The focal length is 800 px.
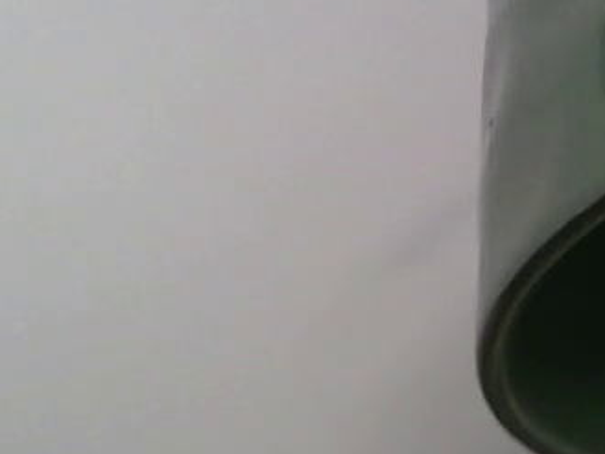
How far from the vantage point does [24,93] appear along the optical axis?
43.4 cm

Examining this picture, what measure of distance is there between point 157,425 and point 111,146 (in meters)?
0.148

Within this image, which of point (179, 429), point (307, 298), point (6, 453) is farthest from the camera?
point (307, 298)

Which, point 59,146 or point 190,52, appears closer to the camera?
point 59,146

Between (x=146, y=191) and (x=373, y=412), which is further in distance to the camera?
(x=373, y=412)

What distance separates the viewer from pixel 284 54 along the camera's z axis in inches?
19.39

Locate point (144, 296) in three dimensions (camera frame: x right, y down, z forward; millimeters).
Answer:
(-80, 37, 453)

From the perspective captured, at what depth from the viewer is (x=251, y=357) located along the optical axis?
0.474m

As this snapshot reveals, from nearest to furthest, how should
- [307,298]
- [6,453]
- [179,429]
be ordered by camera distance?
[6,453] < [179,429] < [307,298]

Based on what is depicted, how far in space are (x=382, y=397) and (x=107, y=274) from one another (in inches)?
7.06

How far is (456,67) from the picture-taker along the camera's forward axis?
54.2cm

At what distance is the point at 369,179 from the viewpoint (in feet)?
1.681

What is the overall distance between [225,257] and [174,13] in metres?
0.138

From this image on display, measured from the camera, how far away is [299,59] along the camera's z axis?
19.53 inches

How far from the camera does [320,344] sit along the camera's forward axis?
19.31 inches

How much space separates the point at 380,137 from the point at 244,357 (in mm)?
161

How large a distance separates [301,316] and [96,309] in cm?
11.2

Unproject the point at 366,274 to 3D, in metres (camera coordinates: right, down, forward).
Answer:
(0.041, 0.029, 0.506)

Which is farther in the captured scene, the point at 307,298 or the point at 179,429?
the point at 307,298

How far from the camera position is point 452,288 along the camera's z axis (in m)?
0.530

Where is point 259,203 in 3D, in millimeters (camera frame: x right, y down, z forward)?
(-23, -13, 482)

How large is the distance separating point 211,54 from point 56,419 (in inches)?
8.21

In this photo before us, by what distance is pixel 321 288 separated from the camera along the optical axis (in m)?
0.494
